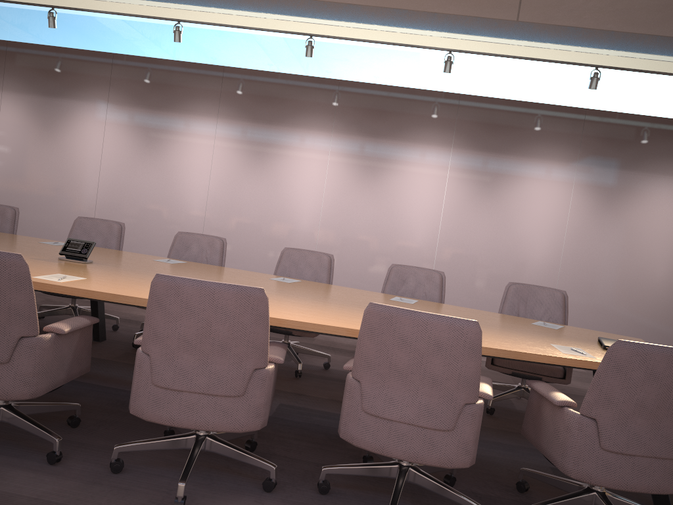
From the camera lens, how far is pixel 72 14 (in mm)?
8277

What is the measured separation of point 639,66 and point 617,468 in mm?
2314

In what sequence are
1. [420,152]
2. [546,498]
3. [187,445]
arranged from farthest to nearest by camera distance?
[420,152]
[546,498]
[187,445]

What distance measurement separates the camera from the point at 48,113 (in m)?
8.03

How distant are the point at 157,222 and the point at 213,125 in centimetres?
152

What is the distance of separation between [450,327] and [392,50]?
626 centimetres

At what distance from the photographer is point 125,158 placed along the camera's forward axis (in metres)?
7.94

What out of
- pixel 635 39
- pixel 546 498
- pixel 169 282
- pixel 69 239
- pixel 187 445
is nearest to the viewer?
pixel 169 282

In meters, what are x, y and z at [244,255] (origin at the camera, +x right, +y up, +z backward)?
(-1.23, -0.04, -7.81)

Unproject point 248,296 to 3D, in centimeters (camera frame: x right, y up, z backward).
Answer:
(-35, -18, -236)

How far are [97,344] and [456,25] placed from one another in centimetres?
354

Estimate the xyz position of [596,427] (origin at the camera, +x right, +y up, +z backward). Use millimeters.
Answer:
(1086, -732, -2434)

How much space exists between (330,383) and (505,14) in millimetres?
3276

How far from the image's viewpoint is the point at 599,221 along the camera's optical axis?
286 inches

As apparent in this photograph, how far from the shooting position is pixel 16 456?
264 centimetres

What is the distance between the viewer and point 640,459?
7.90 feet

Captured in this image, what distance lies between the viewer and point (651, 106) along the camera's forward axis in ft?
24.5

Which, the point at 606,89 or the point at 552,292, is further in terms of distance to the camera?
the point at 606,89

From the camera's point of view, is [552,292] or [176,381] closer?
[176,381]

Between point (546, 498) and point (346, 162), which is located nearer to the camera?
point (546, 498)

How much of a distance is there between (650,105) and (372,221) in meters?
3.85

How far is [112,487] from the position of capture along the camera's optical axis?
2488 millimetres

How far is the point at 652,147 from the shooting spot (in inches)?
282
